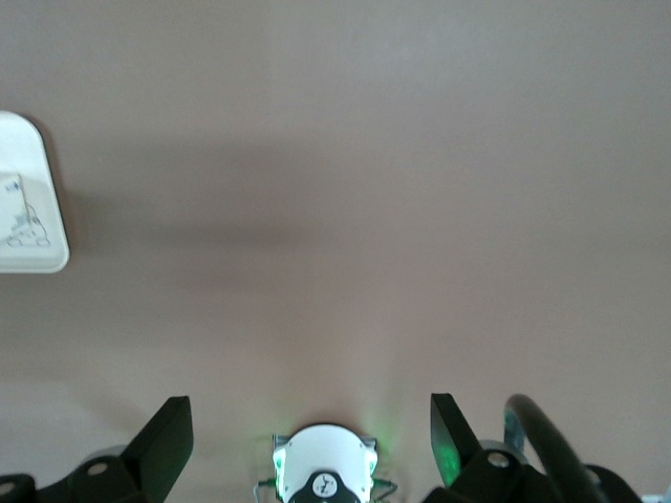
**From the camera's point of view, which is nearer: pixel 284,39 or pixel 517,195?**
pixel 284,39

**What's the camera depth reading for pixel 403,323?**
63.9 centimetres

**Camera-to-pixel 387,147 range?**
53.6 centimetres

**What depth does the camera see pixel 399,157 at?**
54.2 centimetres

